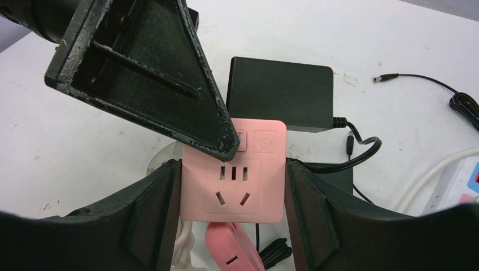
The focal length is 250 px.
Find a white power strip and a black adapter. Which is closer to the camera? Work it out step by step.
White power strip: pixel (456, 190), depth ≈ 23.8 cm
Black adapter: pixel (280, 90), depth ≈ 16.0 cm
Compare the depths: 16.0 < 23.8
Closer: black adapter
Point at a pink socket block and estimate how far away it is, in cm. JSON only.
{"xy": [233, 189], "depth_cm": 13.3}
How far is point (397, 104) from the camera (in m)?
0.325
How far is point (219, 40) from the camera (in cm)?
42.5
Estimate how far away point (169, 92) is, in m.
0.114
